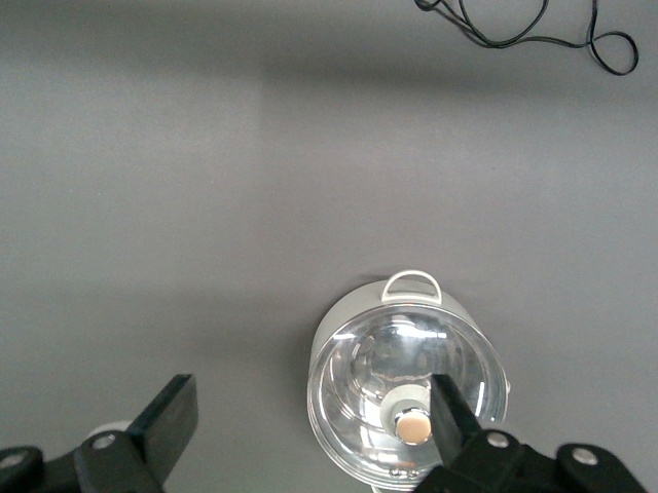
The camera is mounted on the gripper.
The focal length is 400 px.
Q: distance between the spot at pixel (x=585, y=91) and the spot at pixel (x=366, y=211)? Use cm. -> roughly 34.7 cm
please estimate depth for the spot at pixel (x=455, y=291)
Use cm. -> Depth: 59.3 cm.
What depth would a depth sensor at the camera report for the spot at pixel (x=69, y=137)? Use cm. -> Close to 57.4 cm.
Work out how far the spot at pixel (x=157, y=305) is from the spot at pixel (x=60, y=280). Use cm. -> I'd say 15.5 cm.
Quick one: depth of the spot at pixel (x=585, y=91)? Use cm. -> The depth is 55.1 cm.
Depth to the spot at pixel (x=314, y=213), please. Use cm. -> Maybe 58.1 cm.
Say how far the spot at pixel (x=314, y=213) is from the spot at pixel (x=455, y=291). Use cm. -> 24.1 cm or so.
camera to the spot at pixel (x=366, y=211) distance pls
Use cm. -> Close to 57.9 cm.
